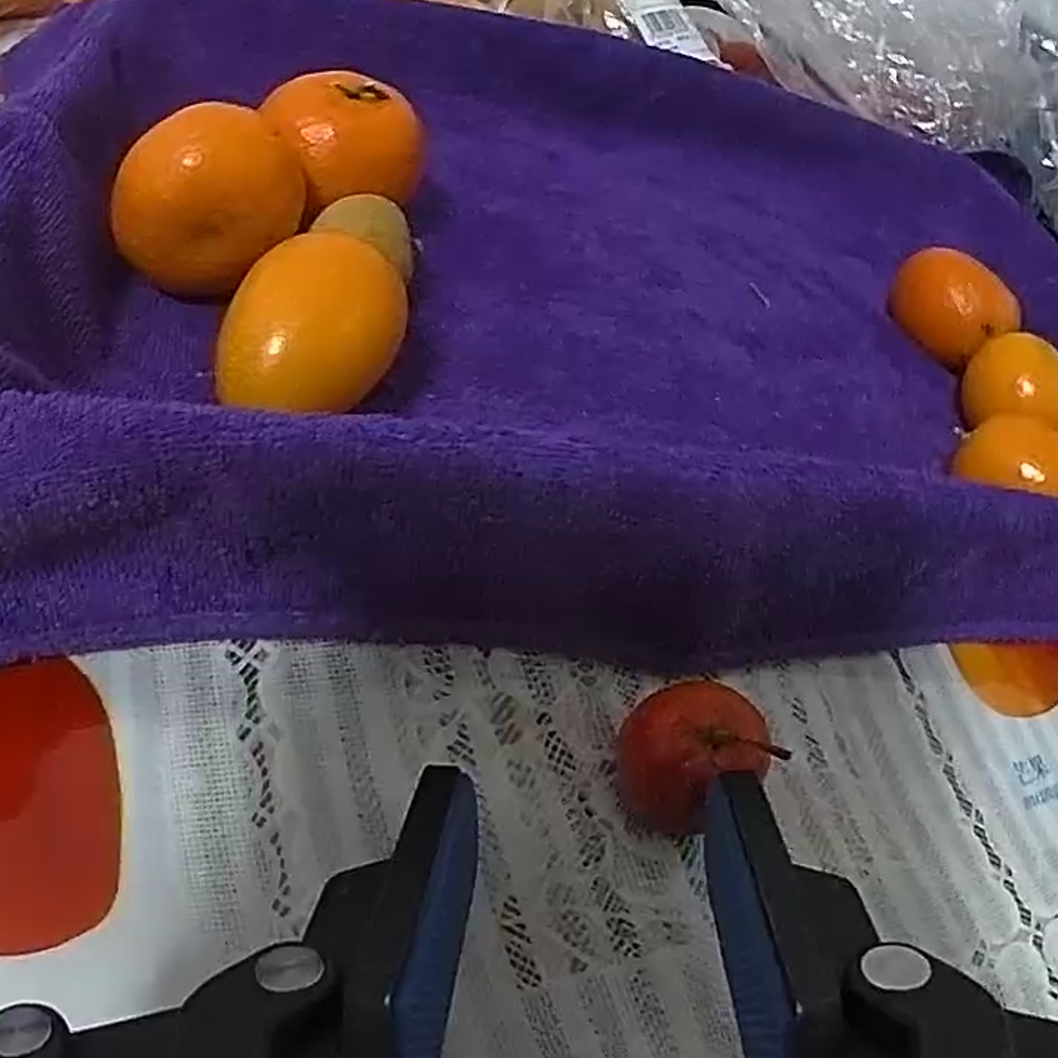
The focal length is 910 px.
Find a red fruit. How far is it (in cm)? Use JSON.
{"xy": [682, 737], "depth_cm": 13.0}
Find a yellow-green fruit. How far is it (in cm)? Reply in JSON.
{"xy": [378, 208], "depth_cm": 17.9}
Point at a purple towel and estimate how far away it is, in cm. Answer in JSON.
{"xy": [600, 188], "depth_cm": 26.2}
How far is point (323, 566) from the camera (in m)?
0.129
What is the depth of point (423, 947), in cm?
8.3
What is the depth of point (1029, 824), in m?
0.164
